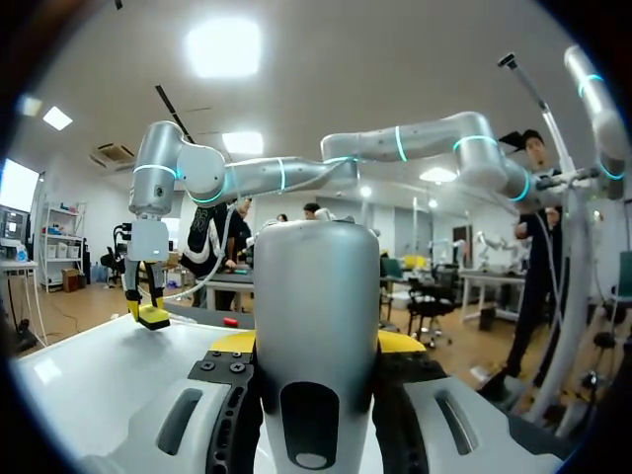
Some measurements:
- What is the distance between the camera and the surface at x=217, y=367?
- 6 cm.
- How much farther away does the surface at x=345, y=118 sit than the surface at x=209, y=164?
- 196 cm.
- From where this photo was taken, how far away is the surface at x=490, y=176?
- 35 cm.
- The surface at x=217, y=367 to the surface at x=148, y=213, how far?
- 37 cm.
